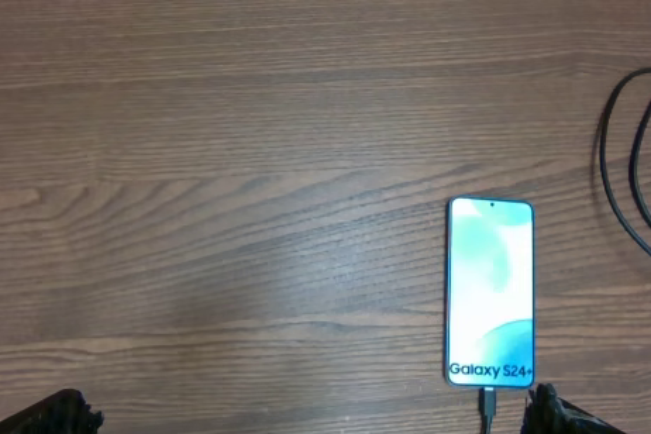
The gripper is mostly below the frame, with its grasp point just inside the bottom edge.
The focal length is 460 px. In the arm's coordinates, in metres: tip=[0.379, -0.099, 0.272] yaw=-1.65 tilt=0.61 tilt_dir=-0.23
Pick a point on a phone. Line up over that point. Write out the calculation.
Phone: at (489, 345)
Going straight down, the gripper lands at: (276, 347)
Gap right in the image ≈ 0.175 m
Gap up in the image ≈ 0.002 m
Image right, in the arm's axes = (cos(yaw), sin(yaw)) = (cos(-1.65), sin(-1.65)) = (-0.079, -0.997)
Image up, in the arm's axes = (-sin(yaw), cos(yaw)) = (0.997, -0.079)
Move = gap right × image right + gap up × image up = 0.175 × (-0.079, -0.997) + 0.002 × (0.997, -0.079) = (-0.012, -0.175) m
Target = tip + move = (0.379, -0.099) + (-0.012, -0.175) = (0.367, -0.274) m
Distance to move = √((-0.012)² + (-0.175)²) = 0.175 m
Lined up to begin with (within 0.02 m)? 0.175 ≥ 0.02, so no
